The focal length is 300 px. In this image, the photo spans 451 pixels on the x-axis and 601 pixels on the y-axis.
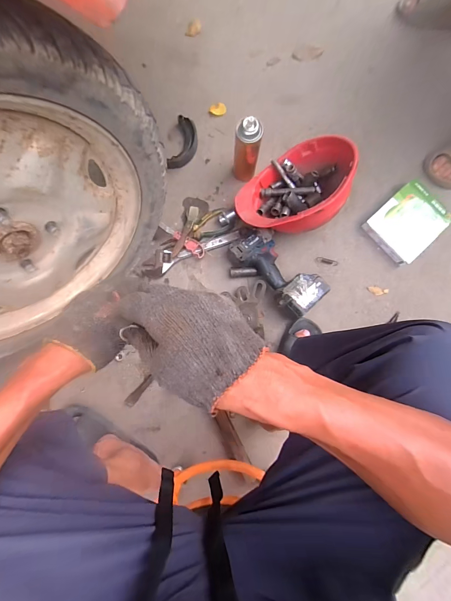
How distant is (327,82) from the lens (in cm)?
82.6

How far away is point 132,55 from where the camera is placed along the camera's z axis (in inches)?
31.78

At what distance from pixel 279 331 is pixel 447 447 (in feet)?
1.78

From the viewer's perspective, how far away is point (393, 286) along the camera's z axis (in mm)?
775

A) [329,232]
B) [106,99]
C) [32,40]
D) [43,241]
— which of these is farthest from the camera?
[329,232]

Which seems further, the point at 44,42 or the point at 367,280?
the point at 367,280

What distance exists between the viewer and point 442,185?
755 millimetres

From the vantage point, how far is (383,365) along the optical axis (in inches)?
11.81

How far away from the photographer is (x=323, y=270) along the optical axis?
780 millimetres

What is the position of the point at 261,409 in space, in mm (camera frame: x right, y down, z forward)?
(28, 84, 231)

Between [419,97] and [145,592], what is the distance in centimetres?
116.0

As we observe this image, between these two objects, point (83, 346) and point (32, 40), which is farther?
point (83, 346)

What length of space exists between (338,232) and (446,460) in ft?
2.11

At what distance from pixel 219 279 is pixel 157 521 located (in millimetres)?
509

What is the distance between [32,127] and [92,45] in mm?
104

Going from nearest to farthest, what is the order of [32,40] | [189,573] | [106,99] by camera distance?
[32,40]
[106,99]
[189,573]

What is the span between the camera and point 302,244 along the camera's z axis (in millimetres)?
785

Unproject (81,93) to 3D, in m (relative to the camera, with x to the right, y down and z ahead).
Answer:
(-0.145, -0.209, 0.301)

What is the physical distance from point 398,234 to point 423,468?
68.7 centimetres

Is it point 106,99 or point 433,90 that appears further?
point 433,90

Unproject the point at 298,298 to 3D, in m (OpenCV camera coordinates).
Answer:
(0.167, -0.004, 0.685)

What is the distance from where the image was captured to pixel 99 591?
0.36 m

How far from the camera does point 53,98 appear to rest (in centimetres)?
28.8
